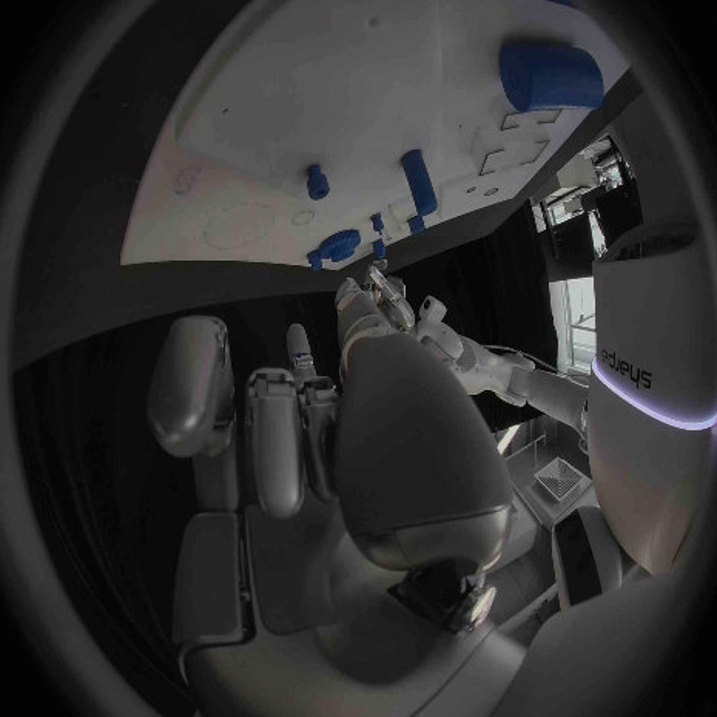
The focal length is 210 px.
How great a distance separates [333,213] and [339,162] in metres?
0.06

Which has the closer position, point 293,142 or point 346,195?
point 293,142

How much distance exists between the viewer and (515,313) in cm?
121.3

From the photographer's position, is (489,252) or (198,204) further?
(489,252)

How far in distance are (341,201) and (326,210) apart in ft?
0.05

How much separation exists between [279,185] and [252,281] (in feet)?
0.70

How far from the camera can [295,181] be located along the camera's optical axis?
4.24 inches

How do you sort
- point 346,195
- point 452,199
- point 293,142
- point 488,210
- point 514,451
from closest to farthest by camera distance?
point 293,142 < point 346,195 < point 452,199 < point 488,210 < point 514,451

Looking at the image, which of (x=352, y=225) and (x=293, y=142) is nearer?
(x=293, y=142)

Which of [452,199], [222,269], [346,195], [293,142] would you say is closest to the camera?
[293,142]

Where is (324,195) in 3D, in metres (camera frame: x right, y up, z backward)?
(-0.020, 0.079, -0.110)

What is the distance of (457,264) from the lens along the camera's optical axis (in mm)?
1229

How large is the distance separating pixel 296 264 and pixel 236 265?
10.5cm

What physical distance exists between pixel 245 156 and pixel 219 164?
0.085 ft

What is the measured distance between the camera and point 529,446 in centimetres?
224.0

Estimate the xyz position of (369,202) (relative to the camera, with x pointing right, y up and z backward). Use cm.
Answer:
(1.3, 13.5, -20.2)

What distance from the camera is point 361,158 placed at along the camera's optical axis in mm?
109

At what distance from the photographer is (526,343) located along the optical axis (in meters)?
1.22

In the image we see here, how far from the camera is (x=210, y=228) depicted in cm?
12.5

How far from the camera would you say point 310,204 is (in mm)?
139

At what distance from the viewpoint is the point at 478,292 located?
1257mm

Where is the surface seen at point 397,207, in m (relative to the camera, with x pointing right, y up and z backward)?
(0.047, 0.144, -0.222)
